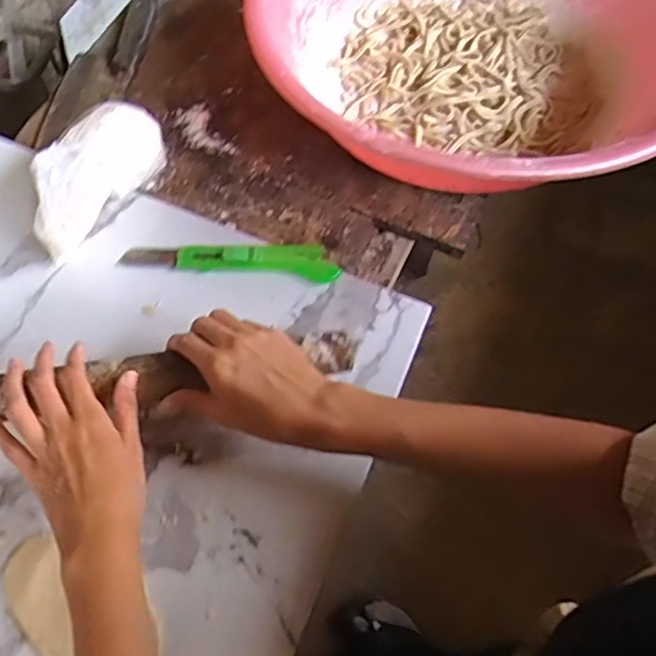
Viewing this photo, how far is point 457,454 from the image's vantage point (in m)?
0.414

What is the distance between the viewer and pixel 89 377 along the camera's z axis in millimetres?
446

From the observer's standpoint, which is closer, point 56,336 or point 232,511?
point 232,511

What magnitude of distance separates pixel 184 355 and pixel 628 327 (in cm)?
161.5

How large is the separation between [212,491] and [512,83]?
0.488 metres

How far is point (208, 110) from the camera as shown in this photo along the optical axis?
0.639 meters

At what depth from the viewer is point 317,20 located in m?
0.653

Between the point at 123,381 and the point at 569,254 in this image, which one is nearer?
the point at 123,381

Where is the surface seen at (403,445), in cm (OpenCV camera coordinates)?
(4.6, 7.3, 41.7)

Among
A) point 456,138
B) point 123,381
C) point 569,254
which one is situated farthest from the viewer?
point 569,254

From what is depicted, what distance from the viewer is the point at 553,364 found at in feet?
5.151

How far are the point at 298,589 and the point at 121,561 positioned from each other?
145 mm

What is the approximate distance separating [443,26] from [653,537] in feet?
1.753

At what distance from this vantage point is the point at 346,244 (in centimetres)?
58.3

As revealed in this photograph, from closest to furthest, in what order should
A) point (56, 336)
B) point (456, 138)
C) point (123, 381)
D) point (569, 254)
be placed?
point (123, 381)
point (56, 336)
point (456, 138)
point (569, 254)

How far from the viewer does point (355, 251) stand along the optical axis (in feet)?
1.907

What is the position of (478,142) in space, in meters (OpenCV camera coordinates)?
(0.144, -0.182, 0.621)

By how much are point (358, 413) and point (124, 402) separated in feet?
0.526

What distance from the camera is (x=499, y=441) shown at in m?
0.414

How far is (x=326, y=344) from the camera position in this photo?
0.478m

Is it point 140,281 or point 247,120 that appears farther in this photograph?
point 247,120

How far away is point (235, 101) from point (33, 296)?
29.3 cm

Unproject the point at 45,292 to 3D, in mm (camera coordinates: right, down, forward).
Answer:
(-249, -31, 529)
